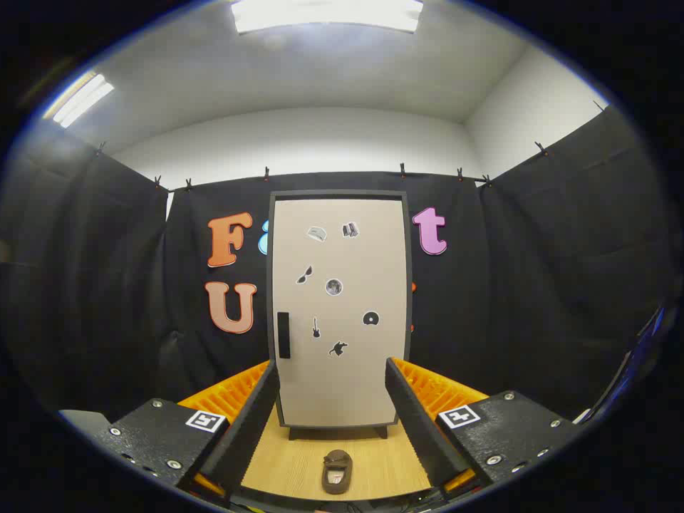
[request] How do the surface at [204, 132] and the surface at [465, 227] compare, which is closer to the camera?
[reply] the surface at [465, 227]
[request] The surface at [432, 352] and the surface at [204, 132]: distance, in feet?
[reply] 9.3 ft
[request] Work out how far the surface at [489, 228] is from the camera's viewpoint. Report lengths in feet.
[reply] 4.0 ft
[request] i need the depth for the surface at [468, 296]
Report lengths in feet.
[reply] 3.9 ft
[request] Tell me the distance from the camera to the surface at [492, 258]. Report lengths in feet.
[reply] 3.9 ft
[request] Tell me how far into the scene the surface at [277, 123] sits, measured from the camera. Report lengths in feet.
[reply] 5.8 ft
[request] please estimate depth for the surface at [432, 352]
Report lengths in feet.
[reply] 3.7 ft
